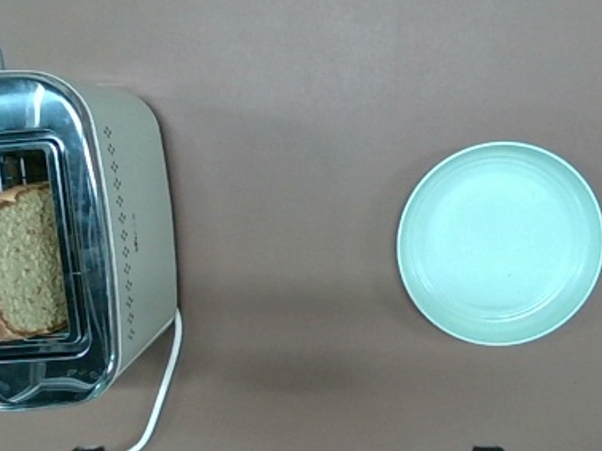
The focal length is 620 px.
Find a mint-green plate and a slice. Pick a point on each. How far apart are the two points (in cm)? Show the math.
Mint-green plate: pixel (500, 244), depth ≈ 61.0 cm
Slice: pixel (11, 268), depth ≈ 42.2 cm
Offset across the image ≈ 38.7 cm
Depth offset = 61.0 − 42.2 = 18.8 cm
Total distance = √(offset across the image² + depth offset²) = √(38.7² + 18.8²) = 43.0 cm
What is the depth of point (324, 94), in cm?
60.1
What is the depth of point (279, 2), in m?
0.591
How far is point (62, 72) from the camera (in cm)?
60.6
